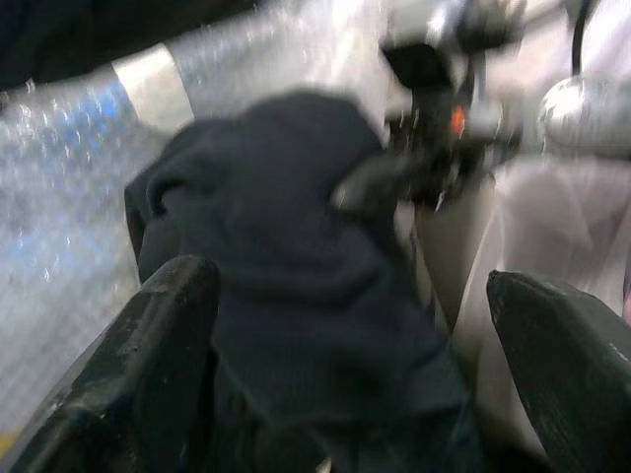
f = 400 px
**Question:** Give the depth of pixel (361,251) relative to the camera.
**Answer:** approximately 19 cm

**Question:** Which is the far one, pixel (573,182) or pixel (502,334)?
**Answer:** pixel (573,182)

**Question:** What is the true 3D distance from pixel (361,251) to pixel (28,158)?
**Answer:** approximately 17 cm

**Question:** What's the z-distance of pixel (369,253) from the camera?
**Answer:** approximately 19 cm

